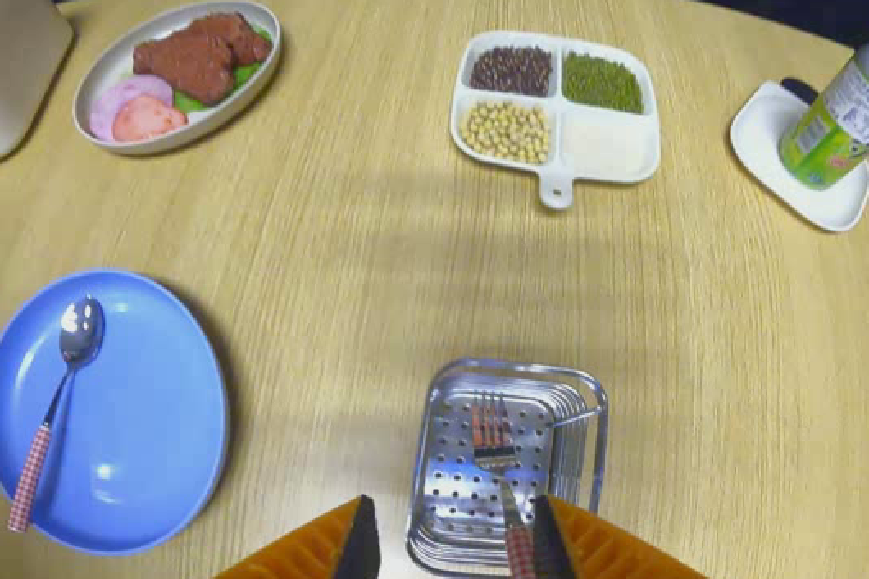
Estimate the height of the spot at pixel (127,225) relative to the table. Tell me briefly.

Its height is 0.0 cm.

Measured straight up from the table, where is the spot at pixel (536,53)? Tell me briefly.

Its height is 1.6 cm.

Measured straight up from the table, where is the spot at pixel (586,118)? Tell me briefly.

It's 1.8 cm up.

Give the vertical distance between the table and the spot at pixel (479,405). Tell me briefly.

Its height is 1.8 cm.

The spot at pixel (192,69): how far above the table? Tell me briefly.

Its height is 2.9 cm.

